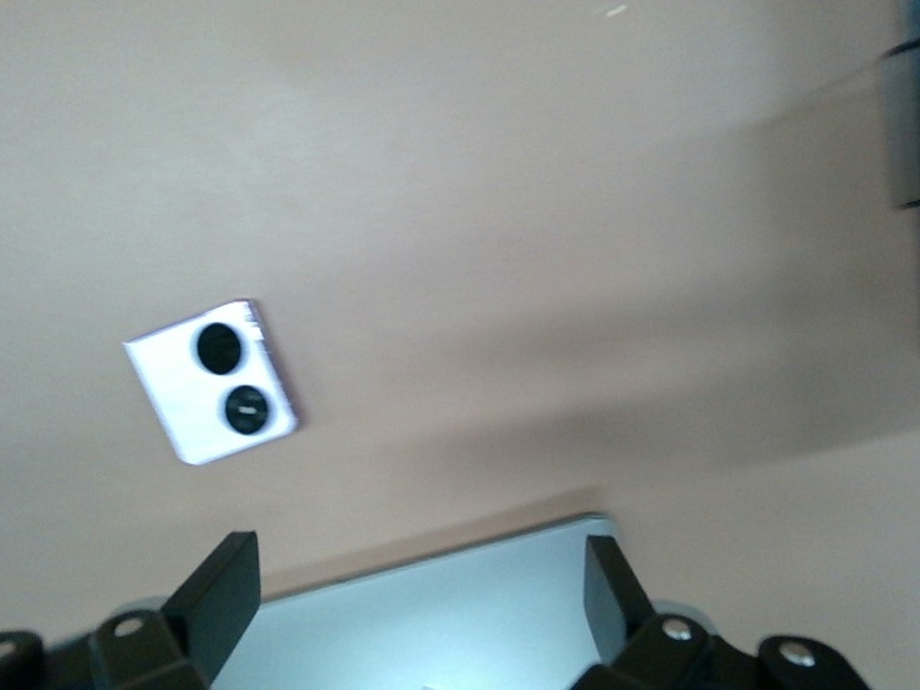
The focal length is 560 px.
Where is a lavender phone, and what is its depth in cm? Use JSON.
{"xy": [210, 383], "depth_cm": 33.8}
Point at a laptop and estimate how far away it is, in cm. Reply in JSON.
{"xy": [431, 613], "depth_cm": 37.2}
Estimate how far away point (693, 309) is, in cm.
34.5
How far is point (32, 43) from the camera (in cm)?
31.0
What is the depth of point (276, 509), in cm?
36.1
